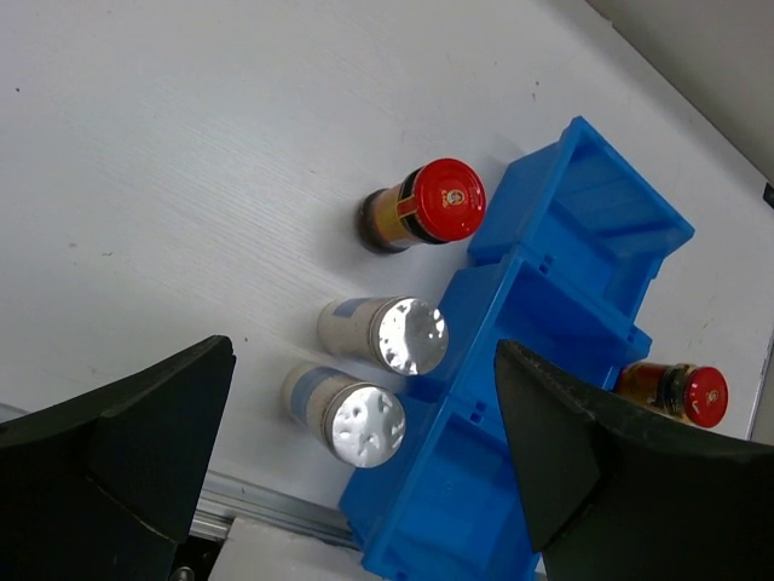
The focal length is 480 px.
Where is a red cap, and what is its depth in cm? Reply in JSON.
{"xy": [450, 194], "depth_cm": 37.3}
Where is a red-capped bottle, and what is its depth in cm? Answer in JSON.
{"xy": [686, 392], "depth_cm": 49.6}
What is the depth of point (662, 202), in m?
0.51
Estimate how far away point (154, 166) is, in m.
0.41
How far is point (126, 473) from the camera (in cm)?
9.0
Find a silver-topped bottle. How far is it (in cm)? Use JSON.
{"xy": [399, 333], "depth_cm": 34.0}
